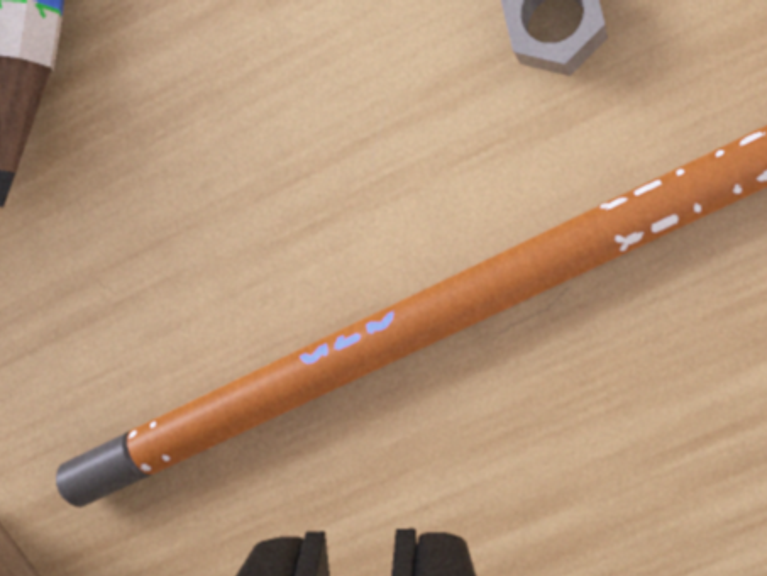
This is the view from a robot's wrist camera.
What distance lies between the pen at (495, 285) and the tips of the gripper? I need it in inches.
The fingertips are 2.2 in from the pen at (495, 285).
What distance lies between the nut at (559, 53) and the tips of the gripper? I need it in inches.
The fingertips are 3.0 in from the nut at (559, 53).
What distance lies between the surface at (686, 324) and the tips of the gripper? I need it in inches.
The fingertips are 2.6 in from the surface at (686, 324).
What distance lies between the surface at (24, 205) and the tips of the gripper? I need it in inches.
The fingertips are 4.0 in from the surface at (24, 205).
